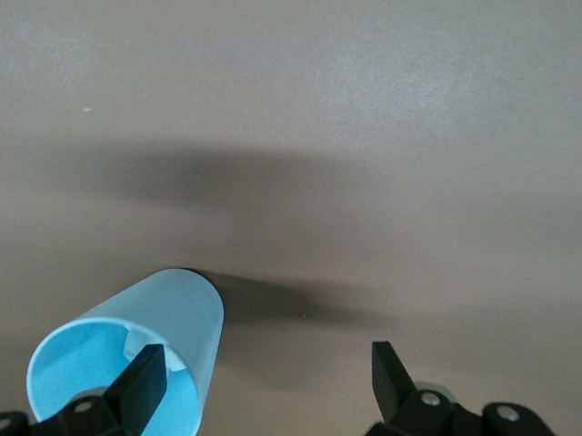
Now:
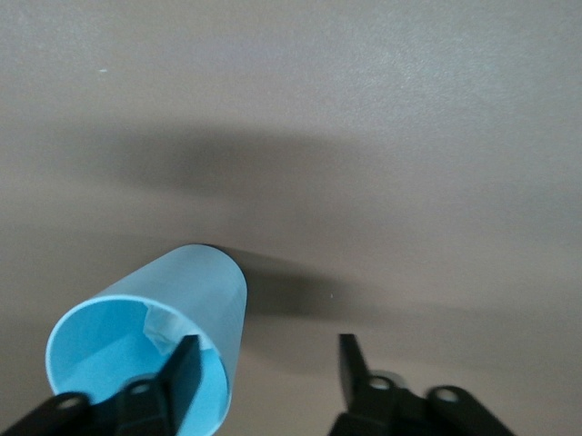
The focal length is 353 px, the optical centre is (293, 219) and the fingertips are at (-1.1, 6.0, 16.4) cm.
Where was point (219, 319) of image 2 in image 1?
[194, 342]
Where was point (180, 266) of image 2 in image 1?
[159, 289]
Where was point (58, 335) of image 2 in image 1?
[39, 358]
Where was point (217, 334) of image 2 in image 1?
[191, 356]
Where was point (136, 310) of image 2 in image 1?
[117, 332]
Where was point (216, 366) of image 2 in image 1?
[189, 386]
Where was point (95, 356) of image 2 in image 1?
[75, 378]
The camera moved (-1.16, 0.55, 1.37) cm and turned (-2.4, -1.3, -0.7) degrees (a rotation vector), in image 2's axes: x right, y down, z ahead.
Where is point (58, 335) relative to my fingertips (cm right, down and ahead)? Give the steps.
Same point in image 1: (39, 358)
Lens distortion: small
Corrected for the turn = (39, 358) rotated by (2.4, 1.3, 0.7) degrees = (53, 336)
Parallax in x = 53 - 58 = -5 px, too small to triangulate
Estimated depth ≈ 14.4 cm
Right of the camera = (x - centre x) × depth / focal length = (58 - 293) × 14.4 / 353 = -9.6 cm
Down from the camera = (y - centre y) × depth / focal length = (335 - 219) × 14.4 / 353 = 4.7 cm
From the fingertips = (right, down, depth) - fingertips = (-9.6, 4.7, 14.4) - (-1.1, 6.0, 16.4) = (-8.5, -1.3, -2.0) cm
Between the fingers? no
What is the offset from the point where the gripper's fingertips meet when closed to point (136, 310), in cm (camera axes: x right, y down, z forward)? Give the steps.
Same point in image 1: (117, 332)
Lens distortion: small
Corrected for the turn = (117, 332) rotated by (2.4, 1.3, 0.7) degrees = (128, 313)
Parallax in x = 128 - 136 = -8 px, too small to triangulate
Estimated depth ≈ 20.2 cm
Right of the camera = (x - centre x) × depth / focal length = (136 - 293) × 20.2 / 353 = -9.0 cm
Down from the camera = (y - centre y) × depth / focal length = (310 - 219) × 20.2 / 353 = 5.2 cm
From the fingertips = (right, down, depth) - fingertips = (-9.0, 5.2, 20.2) - (-1.1, 6.0, 16.4) = (-7.9, -0.8, 3.8) cm
Between the fingers? no
